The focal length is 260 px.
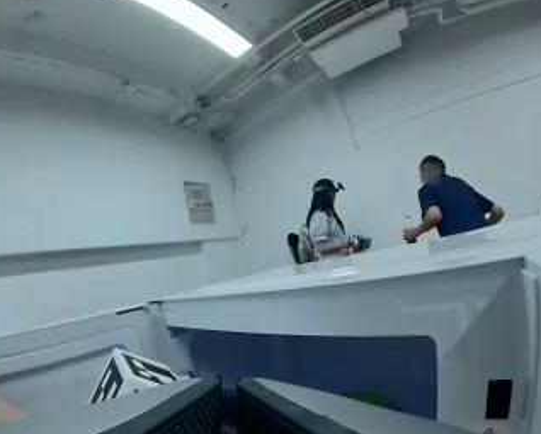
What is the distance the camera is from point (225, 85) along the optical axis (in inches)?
112.01

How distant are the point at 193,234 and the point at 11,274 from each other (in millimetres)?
1848

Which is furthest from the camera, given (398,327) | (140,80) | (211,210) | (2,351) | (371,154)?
(211,210)

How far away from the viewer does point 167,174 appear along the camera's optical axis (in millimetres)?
2727

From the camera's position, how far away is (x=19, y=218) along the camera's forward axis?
1421 millimetres

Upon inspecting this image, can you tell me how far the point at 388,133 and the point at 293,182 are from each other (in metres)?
1.17

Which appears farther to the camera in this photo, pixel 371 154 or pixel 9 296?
pixel 371 154

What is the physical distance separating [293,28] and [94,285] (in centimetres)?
289.2

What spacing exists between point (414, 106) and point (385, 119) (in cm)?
31.6

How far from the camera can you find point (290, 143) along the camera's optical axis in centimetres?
312.1

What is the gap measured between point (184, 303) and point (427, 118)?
2.85 metres

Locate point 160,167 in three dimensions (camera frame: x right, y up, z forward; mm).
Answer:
(-1194, 569, 2672)

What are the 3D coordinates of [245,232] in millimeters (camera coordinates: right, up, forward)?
(-330, -205, 3465)

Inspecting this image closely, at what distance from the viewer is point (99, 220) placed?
1975 millimetres

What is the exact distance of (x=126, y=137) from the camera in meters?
2.41

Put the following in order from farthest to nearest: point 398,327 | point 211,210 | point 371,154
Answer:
point 211,210
point 371,154
point 398,327

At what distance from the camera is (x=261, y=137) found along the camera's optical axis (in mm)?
3328

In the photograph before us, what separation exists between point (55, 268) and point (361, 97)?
335.1cm

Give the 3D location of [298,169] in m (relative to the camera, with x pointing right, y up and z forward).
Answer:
(0.334, 0.562, 3.067)

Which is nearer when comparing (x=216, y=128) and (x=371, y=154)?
(x=371, y=154)

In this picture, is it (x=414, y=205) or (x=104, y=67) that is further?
(x=414, y=205)

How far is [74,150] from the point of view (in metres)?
1.91

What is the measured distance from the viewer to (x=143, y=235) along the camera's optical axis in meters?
2.31
